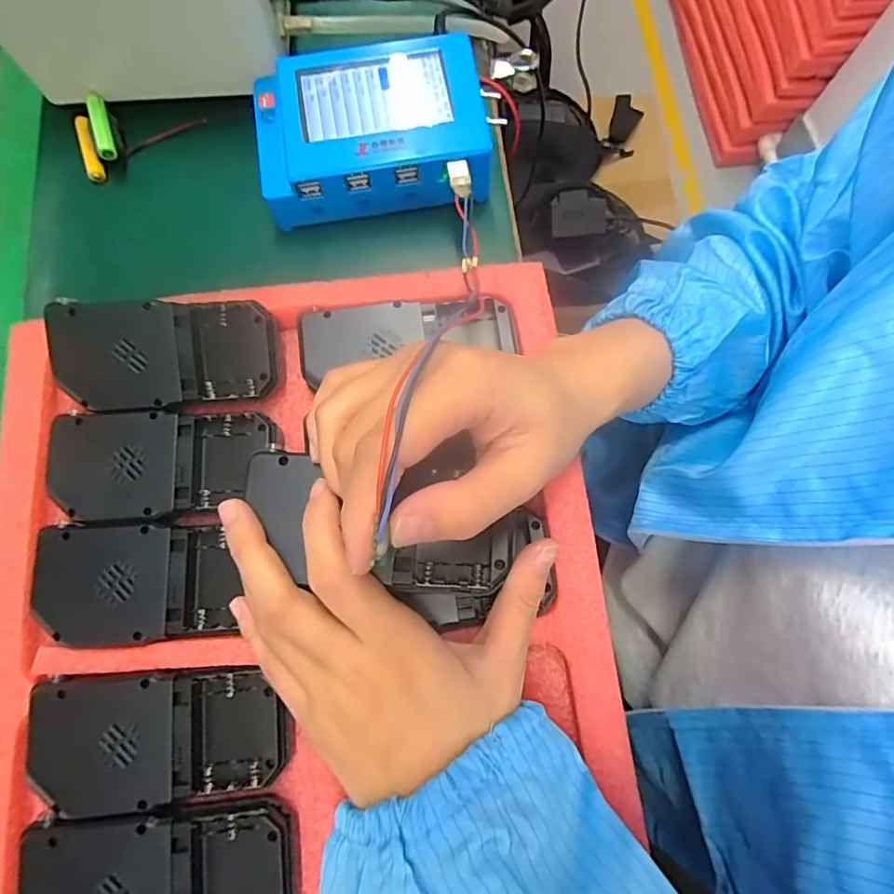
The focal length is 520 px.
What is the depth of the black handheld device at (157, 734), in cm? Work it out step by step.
Opposite edges: (26, 749), (289, 738)
Real size: about 12.3 cm
Size in the image = sqrt((289 - 26)^2 + (749 - 738)^2) = 263 px
Distance = focal length * real size / size in the image = 520 * 12.3 / 263 = 24.3 cm
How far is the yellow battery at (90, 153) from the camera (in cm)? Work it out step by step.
Opposite edges: (76, 115), (100, 184)
Real size: about 4.9 cm
Size in the image = sqrt((100 - 76)^2 + (184 - 115)^2) = 73 px
Distance = focal length * real size / size in the image = 520 * 4.9 / 73 = 34.9 cm
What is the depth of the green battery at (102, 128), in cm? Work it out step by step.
Opposite edges: (92, 93), (110, 162)
Real size: about 4.6 cm
Size in the image = sqrt((110 - 92)^2 + (162 - 93)^2) = 71 px
Distance = focal length * real size / size in the image = 520 * 4.6 / 71 = 33.7 cm
